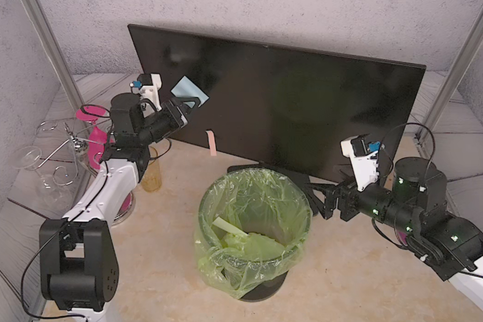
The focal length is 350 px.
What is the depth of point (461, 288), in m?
0.476
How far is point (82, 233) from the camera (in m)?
0.516
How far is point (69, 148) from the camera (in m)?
0.838
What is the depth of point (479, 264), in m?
0.462
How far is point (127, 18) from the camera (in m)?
0.946
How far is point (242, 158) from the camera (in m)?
0.955
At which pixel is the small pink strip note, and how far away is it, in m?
(212, 145), 0.931 m
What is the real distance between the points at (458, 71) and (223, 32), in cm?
70.7
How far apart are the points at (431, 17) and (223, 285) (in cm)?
88.2
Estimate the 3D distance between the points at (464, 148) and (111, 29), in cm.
111.1
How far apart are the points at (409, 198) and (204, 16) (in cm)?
71.2
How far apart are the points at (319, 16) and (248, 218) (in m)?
0.572
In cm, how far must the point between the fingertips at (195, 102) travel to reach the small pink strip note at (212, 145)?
13.5
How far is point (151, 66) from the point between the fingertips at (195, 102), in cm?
13.7
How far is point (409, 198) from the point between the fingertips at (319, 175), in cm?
20.0
